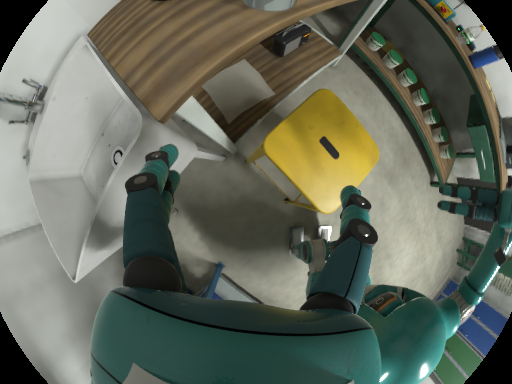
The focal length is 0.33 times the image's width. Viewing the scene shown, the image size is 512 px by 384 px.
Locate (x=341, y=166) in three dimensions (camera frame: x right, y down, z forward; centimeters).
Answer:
(22.8, -6.8, 41.2)

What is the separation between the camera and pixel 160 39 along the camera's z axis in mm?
179

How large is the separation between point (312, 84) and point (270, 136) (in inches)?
36.20

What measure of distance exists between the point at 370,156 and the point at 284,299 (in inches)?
48.95

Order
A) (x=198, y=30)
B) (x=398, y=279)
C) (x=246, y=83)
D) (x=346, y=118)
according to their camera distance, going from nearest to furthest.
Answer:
(x=198, y=30)
(x=346, y=118)
(x=246, y=83)
(x=398, y=279)

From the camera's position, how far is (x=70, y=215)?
367 millimetres

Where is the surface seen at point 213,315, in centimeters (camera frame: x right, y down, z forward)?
(-0.9, 2.5, 2.8)

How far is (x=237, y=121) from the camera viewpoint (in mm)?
832

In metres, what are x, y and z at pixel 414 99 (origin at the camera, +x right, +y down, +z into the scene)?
(1.212, -0.708, 0.755)

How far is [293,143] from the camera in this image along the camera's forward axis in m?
0.406

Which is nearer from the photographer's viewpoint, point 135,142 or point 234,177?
point 135,142

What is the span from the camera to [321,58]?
0.774m

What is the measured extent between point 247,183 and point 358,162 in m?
0.742

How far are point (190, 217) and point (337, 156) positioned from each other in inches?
39.17

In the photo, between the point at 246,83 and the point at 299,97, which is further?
the point at 299,97

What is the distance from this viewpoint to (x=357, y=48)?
76.5cm

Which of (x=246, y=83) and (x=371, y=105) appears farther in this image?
(x=371, y=105)

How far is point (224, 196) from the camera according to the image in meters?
1.080

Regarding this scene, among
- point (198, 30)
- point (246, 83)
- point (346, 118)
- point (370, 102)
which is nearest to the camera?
point (198, 30)

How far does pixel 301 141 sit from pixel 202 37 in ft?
1.057

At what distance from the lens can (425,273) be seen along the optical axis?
1.180 metres

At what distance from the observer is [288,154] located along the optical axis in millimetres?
410

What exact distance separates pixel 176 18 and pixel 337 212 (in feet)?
4.111
